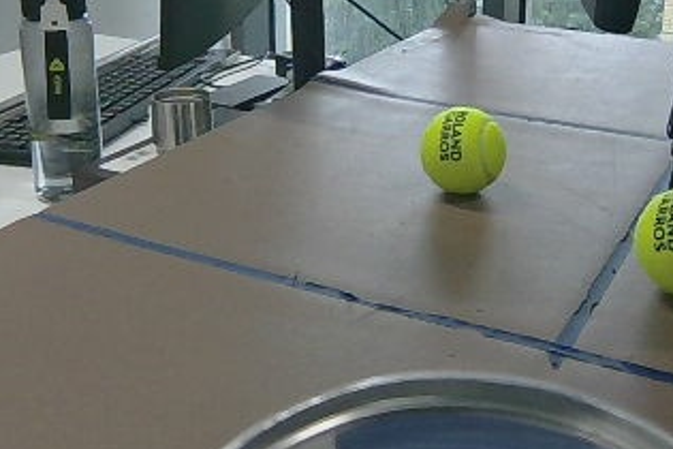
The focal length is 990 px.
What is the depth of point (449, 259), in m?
0.681
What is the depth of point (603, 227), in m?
0.739
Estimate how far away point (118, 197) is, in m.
0.773
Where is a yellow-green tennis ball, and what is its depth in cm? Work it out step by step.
Location: (462, 140)
Edge pixels: (463, 107), (463, 193)
Size in pixels = 193 - 107 = 86 px
Actual size ≈ 6.8 cm
Distance from the camera = focal length * actual size / size in pixels = 990 * 6.8 / 86 = 78.3 cm
